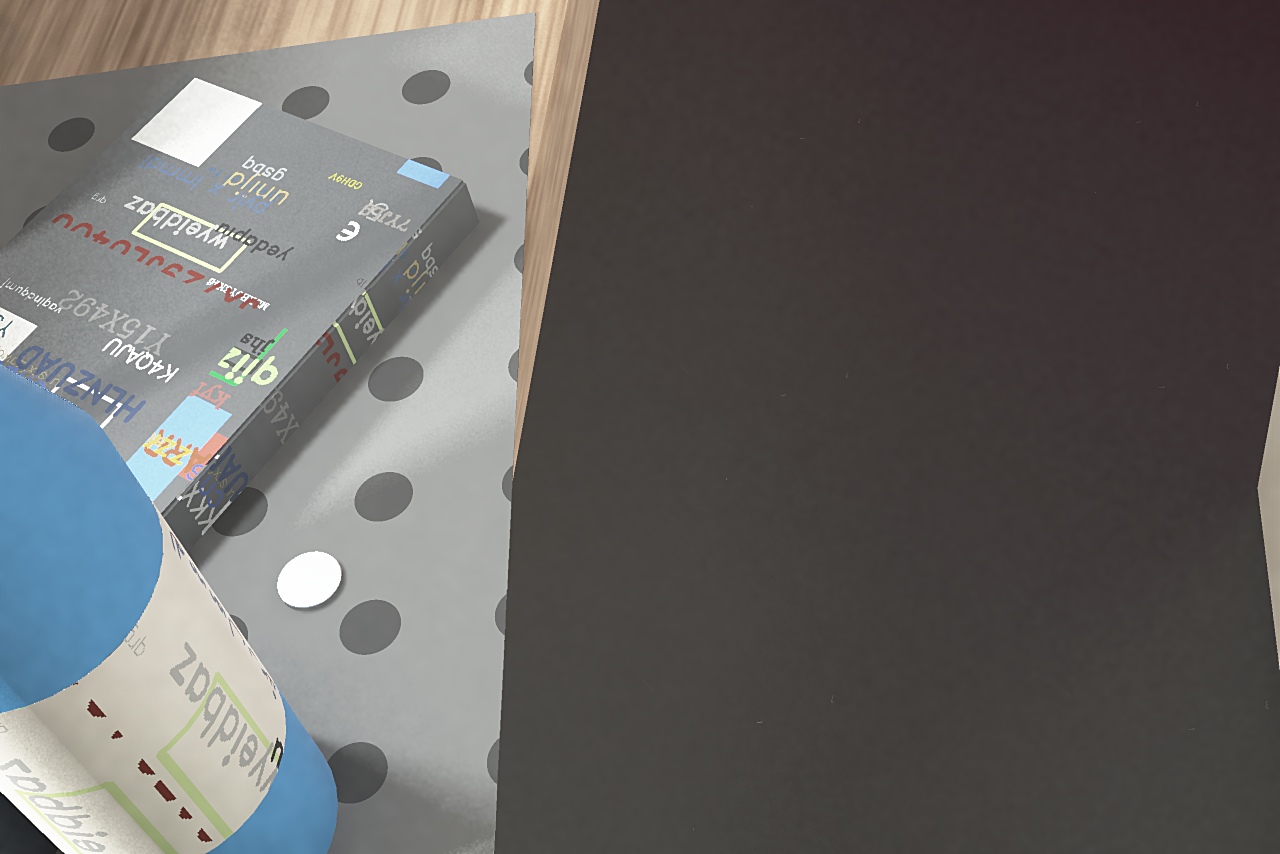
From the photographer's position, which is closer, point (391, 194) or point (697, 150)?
point (391, 194)

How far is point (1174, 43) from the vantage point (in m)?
1.845

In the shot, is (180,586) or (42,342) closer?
(180,586)

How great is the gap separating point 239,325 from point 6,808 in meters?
0.159

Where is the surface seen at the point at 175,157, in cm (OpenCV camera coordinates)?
(-15.0, -8.7, 57.2)

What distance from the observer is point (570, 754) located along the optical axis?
1.464m

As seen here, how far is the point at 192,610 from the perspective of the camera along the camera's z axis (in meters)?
0.362

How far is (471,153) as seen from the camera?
0.577 meters

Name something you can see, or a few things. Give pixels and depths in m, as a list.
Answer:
- coin (310, 581): 0.481 m

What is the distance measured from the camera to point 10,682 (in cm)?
32.8

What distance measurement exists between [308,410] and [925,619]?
1035 millimetres

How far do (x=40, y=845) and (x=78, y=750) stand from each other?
10.5 centimetres

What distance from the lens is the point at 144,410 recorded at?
0.507 m

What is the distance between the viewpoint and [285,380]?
50.6 centimetres

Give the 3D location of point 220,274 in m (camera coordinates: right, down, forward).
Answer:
(-0.127, -0.046, 0.536)

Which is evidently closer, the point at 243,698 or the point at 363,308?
the point at 243,698

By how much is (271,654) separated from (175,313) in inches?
4.63

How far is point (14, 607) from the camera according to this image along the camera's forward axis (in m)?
0.316
